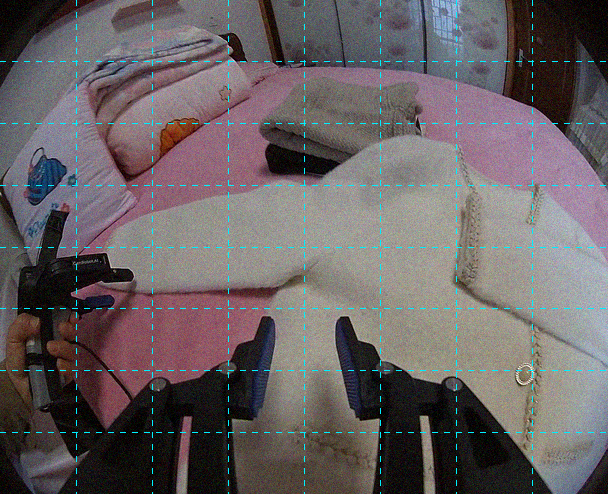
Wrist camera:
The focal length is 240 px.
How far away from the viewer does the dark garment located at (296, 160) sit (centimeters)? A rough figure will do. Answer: 36 cm
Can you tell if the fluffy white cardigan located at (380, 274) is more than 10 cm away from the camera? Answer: Yes
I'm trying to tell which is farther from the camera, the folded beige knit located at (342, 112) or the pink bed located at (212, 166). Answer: The pink bed
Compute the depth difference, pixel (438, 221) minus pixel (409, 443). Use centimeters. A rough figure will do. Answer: 20 cm
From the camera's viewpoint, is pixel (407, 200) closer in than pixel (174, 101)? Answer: Yes
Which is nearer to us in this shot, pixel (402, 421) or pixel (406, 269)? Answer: Pixel (402, 421)
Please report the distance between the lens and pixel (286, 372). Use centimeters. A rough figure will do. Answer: 19 cm
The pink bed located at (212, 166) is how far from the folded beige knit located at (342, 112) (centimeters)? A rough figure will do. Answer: 29 cm
